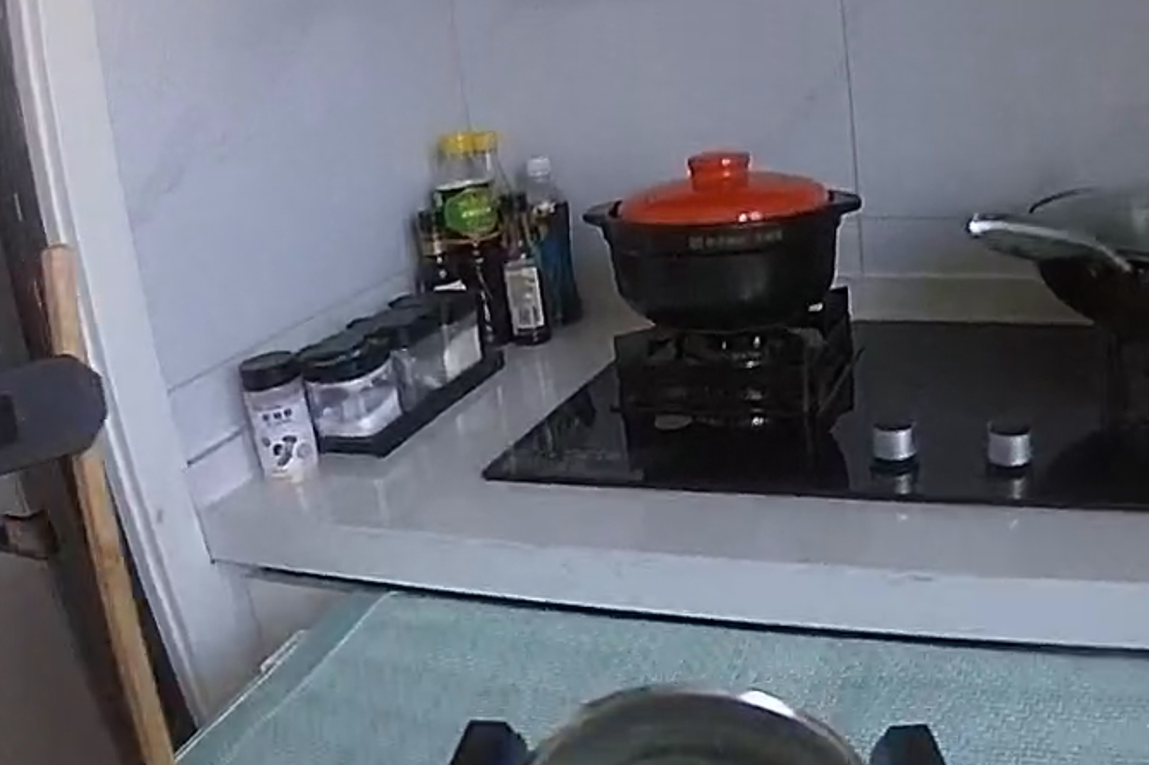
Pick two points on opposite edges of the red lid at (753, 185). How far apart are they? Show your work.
Real size ≈ 15.6 cm
Edges: (646, 189), (820, 184)
Size in the image = √((820 − 646)² + (189 − 184)²) = 174 px
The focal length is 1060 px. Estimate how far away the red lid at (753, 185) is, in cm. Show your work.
Depth = focal length × real size / size in the image = 1060 × 15.6 / 174 = 95.0 cm
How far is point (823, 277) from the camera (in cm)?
93.2
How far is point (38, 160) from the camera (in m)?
0.69
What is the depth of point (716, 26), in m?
1.12
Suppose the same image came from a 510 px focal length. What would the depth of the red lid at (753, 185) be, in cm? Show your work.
Depth = focal length × real size / size in the image = 510 × 15.6 / 174 = 45.7 cm
